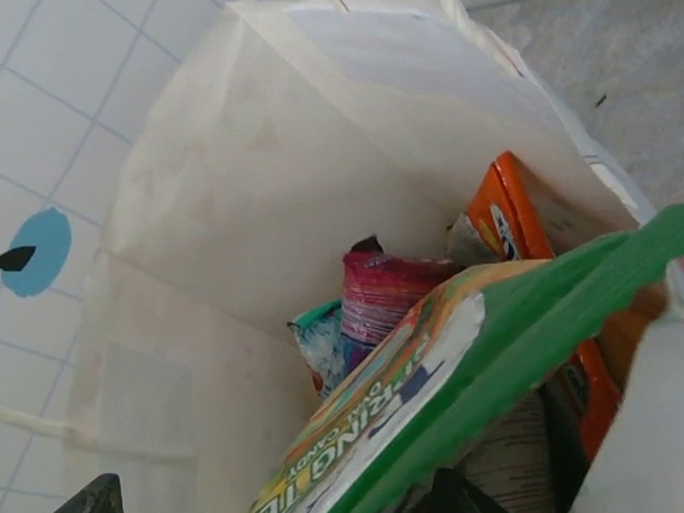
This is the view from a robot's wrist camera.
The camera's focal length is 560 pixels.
Suppose the photo is turned upside down. Does the green packet @ (372,486) end up nearer the bottom than the orange packet @ (499,215)?
no
If the camera image were accidentally flipped horizontally once, which side of the gripper would the orange packet @ (499,215) be on, left or right?
left
In image pixels, stepping by dx = x of the green packet @ (372,486) minus x of the orange packet @ (499,215) moves you which way, right or left?
left
Relative to the orange packet @ (499,215), does the green packet @ (372,486) belong to the foreground or the background of the shot?
the foreground
